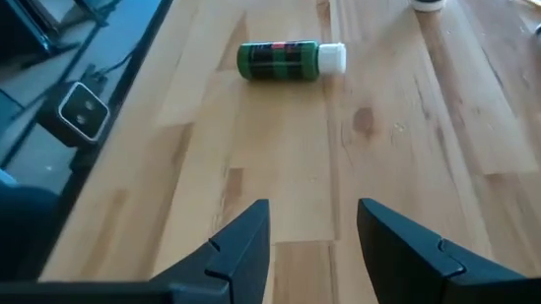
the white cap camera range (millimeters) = 278
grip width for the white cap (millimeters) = 24
